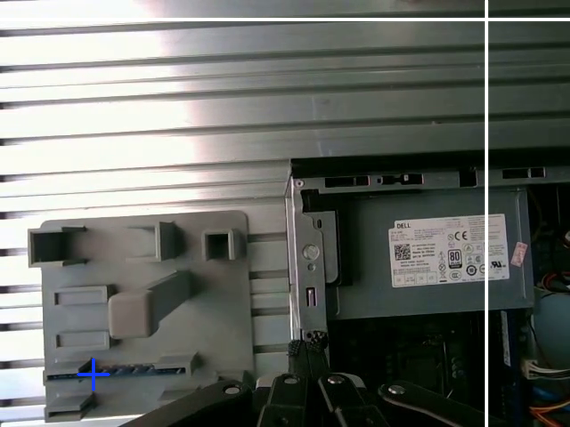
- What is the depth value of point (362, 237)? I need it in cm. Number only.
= 22.5
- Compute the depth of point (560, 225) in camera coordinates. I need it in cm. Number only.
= 32.5
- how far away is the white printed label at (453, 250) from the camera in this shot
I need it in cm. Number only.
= 22.6
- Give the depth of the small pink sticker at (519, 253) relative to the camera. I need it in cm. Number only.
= 22.7
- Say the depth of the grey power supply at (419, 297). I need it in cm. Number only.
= 22.5
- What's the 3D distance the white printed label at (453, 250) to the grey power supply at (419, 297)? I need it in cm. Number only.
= 3.8
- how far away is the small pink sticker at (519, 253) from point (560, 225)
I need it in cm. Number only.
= 14.4
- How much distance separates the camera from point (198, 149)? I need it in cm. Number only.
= 38.2
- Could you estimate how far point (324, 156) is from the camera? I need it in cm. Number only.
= 38.4
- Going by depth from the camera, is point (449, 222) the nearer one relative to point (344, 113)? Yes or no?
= yes
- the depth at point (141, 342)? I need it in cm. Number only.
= 36.7
